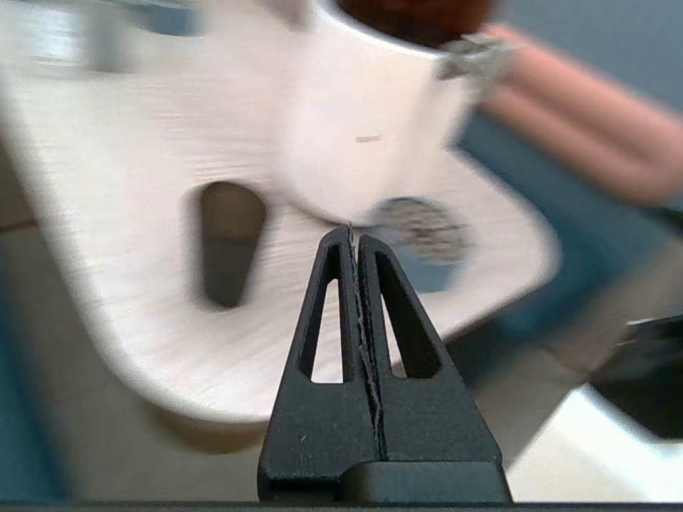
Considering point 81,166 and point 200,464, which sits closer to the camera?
point 81,166

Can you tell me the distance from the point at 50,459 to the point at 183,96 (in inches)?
23.01

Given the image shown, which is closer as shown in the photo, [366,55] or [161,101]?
[366,55]

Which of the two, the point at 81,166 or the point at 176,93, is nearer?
the point at 81,166

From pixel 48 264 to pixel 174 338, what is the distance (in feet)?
3.98

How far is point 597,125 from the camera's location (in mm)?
1235

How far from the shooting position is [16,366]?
2.156ft

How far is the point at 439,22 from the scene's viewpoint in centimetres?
47.3

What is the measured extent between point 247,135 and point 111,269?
13.54 inches

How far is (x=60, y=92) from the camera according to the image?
0.68 m

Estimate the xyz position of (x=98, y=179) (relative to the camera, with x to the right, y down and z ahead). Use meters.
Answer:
(-0.304, -0.096, 0.562)

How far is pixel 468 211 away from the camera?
743 mm

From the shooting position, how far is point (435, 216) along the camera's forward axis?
0.61 metres

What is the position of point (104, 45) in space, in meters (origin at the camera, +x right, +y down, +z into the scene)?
(-0.383, -0.341, 0.729)

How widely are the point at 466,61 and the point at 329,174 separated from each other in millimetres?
193

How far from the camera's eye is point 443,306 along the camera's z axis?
569mm

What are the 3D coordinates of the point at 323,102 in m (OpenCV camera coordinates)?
(-0.021, -0.172, 0.524)

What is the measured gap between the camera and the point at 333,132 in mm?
533

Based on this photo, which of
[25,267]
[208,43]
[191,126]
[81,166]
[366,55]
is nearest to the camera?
[366,55]

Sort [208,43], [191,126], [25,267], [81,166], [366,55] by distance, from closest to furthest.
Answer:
[366,55], [81,166], [191,126], [208,43], [25,267]

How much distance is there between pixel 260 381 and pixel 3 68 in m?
0.67

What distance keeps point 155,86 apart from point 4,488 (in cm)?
62.7

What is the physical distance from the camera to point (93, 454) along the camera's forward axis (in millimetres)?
1055
